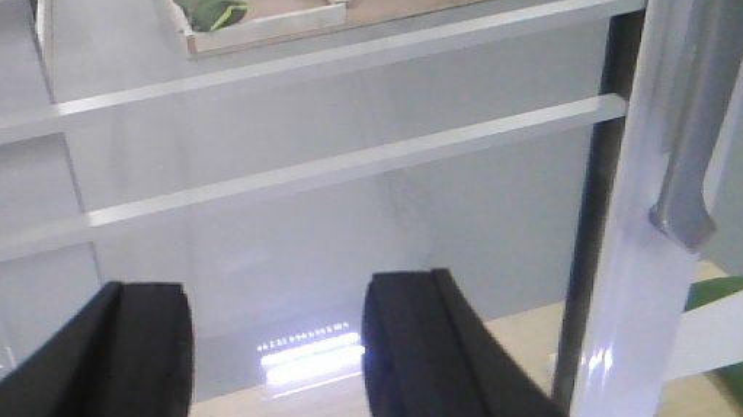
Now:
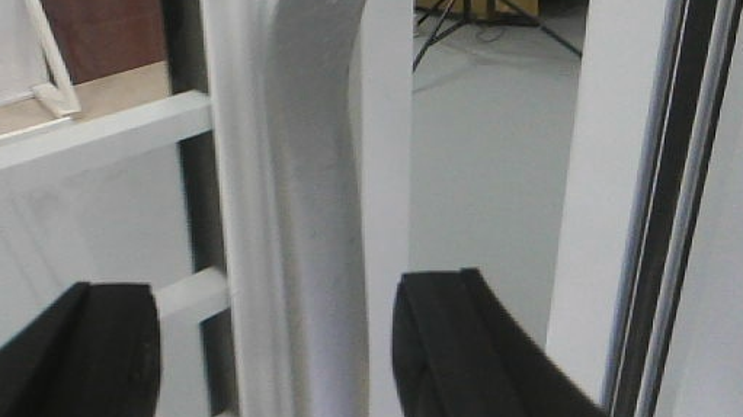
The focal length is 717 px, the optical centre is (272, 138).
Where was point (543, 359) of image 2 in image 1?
on the gripper
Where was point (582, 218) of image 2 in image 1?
out of view
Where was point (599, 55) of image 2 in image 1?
out of view
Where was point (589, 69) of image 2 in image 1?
out of view
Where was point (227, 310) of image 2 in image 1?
[642, 5]
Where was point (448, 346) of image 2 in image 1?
on the gripper
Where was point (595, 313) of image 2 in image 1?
out of view
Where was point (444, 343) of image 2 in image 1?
on the gripper
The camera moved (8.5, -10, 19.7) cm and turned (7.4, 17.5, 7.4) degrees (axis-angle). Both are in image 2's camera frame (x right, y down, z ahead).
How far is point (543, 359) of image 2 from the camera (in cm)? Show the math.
In image 1: it moves with the camera, so can't triangulate
Depth ≈ 8.9 cm
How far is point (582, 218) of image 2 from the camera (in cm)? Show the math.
In image 1: out of view, so can't triangulate
Depth ≈ 51.8 cm
